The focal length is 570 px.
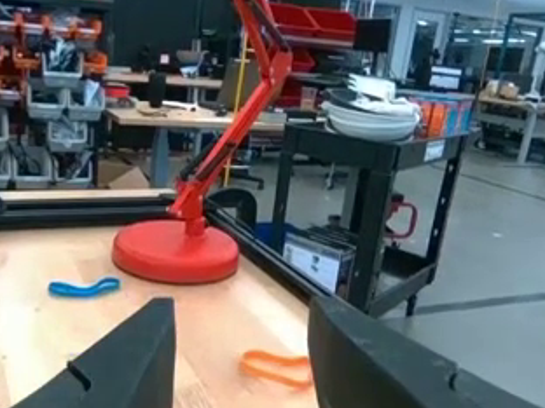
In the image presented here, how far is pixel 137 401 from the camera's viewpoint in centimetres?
6.6

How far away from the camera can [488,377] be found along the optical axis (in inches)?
85.84

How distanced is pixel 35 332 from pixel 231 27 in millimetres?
4745

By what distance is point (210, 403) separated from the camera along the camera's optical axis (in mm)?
399

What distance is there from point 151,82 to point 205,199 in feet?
6.80

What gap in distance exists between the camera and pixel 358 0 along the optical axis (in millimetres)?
5775

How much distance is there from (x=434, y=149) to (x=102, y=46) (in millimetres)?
1338

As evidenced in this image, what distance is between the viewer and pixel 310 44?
5046 mm

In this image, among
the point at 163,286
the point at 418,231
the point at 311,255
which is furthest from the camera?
the point at 418,231

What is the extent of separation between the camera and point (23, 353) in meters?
0.42

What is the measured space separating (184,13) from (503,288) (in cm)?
329.4

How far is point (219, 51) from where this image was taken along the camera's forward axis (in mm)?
4864

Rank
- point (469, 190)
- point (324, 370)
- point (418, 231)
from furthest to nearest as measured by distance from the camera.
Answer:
point (469, 190) > point (418, 231) > point (324, 370)

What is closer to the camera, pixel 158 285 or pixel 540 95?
pixel 158 285

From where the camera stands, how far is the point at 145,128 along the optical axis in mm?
2808

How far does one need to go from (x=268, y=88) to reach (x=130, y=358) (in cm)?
65.1

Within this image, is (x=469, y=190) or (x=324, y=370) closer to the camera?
(x=324, y=370)

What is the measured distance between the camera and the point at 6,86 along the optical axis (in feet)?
6.84

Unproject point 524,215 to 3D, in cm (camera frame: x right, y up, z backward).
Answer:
(189.9, -9.4, -467.0)

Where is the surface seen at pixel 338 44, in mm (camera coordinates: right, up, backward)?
(539, 1381, -5091)

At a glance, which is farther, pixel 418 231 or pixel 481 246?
pixel 481 246

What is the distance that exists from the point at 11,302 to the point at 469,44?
6252mm

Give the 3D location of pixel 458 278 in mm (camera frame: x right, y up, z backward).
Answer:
(961, -396, -3154)
